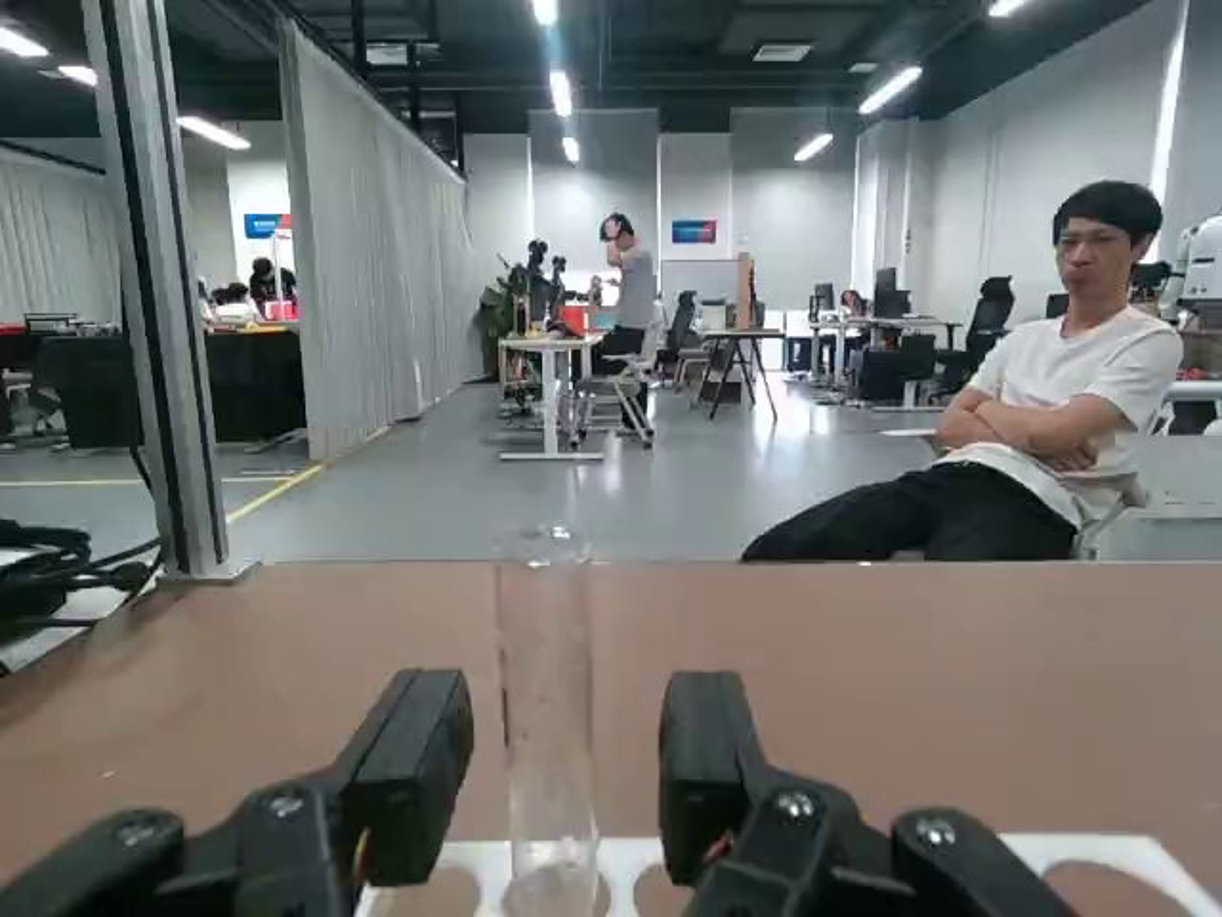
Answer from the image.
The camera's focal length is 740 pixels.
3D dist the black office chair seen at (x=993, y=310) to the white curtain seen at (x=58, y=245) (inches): 290
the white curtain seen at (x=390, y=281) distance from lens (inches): 218
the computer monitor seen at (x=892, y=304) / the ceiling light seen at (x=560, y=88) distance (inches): 137
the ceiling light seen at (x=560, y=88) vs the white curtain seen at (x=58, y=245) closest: white curtain
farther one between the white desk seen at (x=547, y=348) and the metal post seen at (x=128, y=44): white desk
